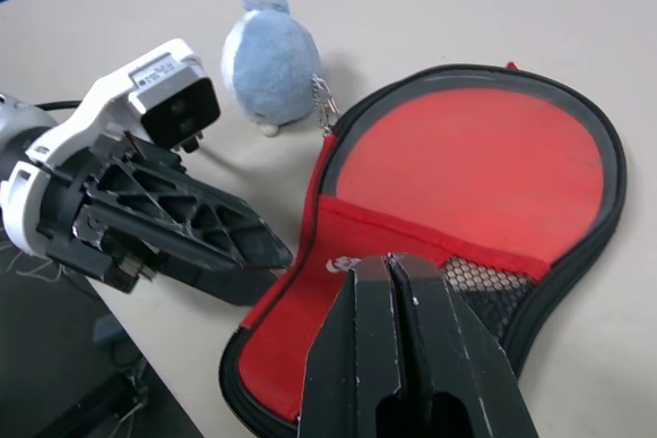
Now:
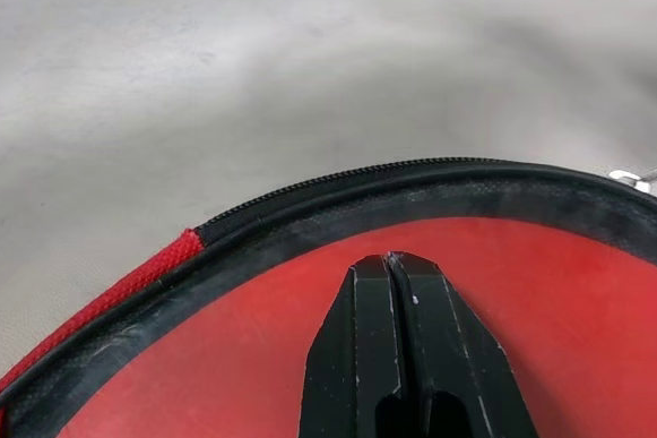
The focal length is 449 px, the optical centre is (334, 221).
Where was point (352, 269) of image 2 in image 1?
on the gripper
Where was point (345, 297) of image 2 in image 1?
on the gripper
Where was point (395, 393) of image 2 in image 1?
on the gripper
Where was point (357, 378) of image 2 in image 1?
on the gripper
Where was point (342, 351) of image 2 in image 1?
on the gripper
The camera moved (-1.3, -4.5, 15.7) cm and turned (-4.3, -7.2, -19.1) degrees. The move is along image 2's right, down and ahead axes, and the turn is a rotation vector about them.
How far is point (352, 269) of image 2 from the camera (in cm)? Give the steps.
In image 1: it moves with the camera, so can't triangulate
Depth by eye ≈ 9.3 cm
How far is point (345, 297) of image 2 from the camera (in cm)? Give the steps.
In image 1: it moves with the camera, so can't triangulate
Depth by eye ≈ 8.6 cm
